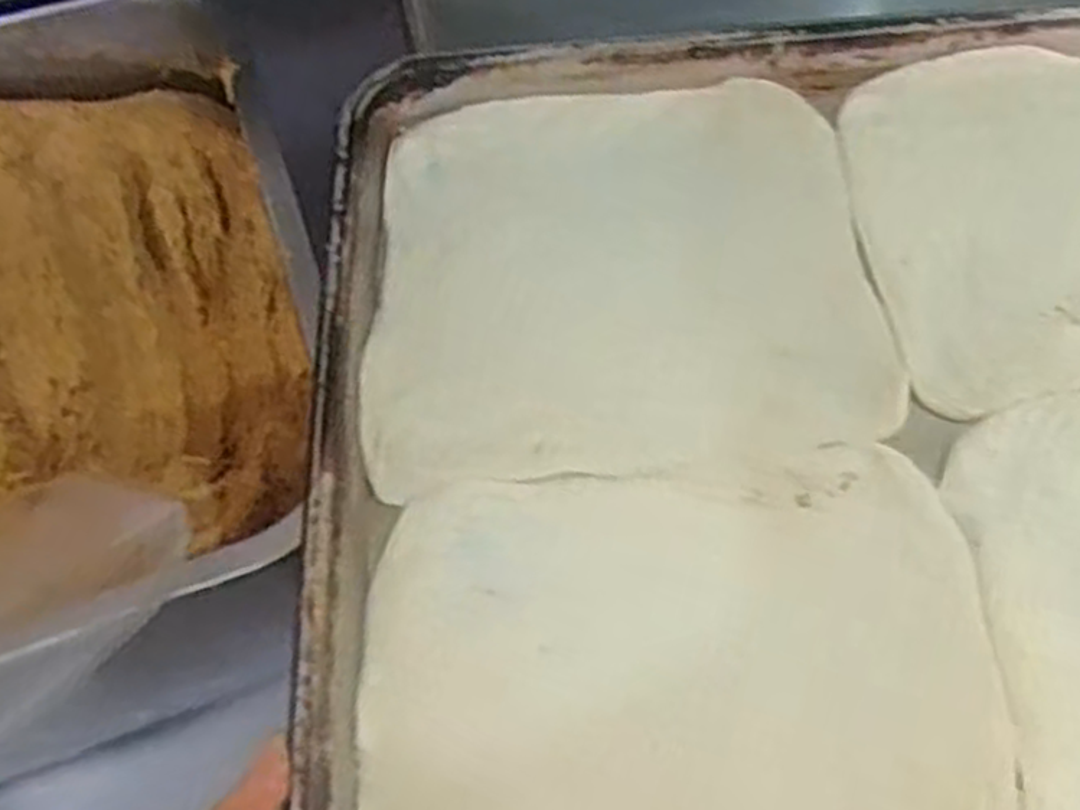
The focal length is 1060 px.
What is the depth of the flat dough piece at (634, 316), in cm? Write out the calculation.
Edge pixels: (360, 382), (909, 382)
Real size ≈ 22.2 cm
Size in the image = 909 − 360 = 549 px
Distance from the camera = focal length × real size ÷ size in the image = 1060 × 22.2 ÷ 549 = 42.9 cm
